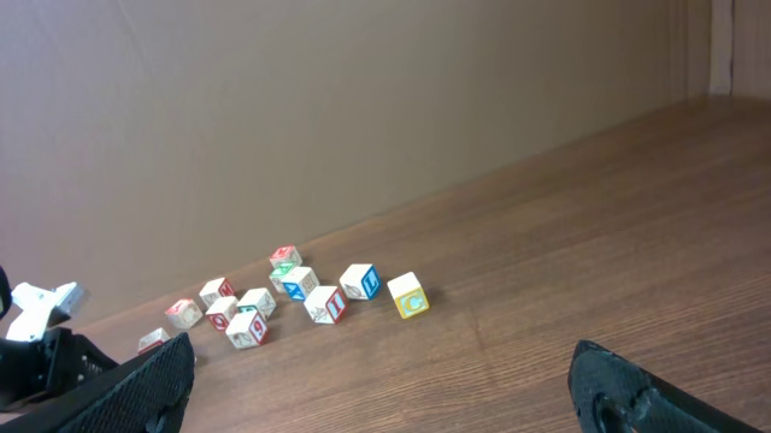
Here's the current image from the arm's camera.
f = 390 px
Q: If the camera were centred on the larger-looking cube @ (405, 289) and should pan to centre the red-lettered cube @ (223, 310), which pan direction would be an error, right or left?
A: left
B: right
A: B: right
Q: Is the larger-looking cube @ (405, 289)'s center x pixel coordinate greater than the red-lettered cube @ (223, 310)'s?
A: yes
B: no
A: A: yes
